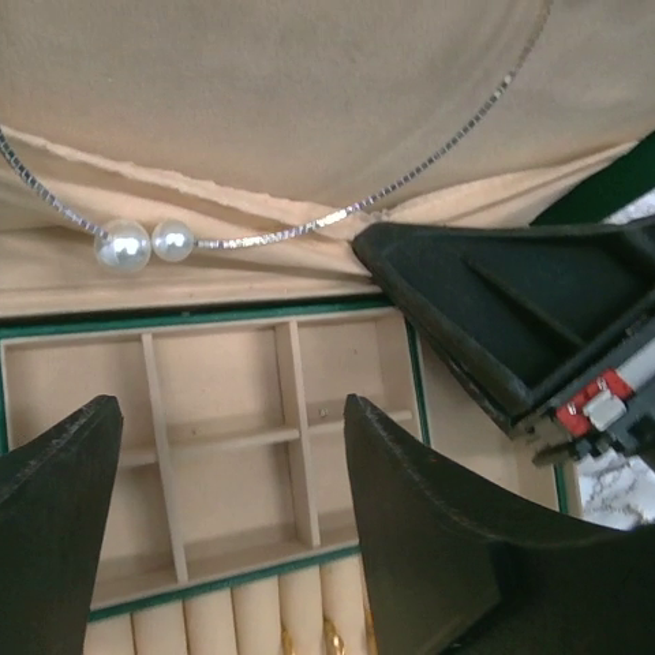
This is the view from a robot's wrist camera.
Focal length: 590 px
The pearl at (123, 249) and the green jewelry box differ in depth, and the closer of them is the pearl.
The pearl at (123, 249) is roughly 1.5 cm across.
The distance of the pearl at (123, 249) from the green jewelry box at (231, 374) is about 7.3 cm.
